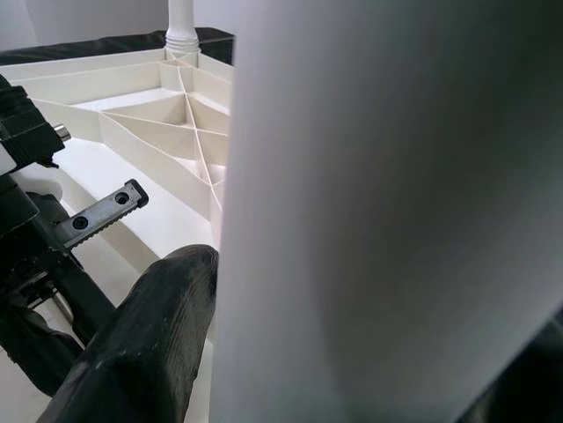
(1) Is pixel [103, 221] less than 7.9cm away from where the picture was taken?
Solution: Nope
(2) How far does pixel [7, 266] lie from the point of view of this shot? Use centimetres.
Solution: That's 14cm.
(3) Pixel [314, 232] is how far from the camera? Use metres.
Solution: Somewhere near 0.05m.
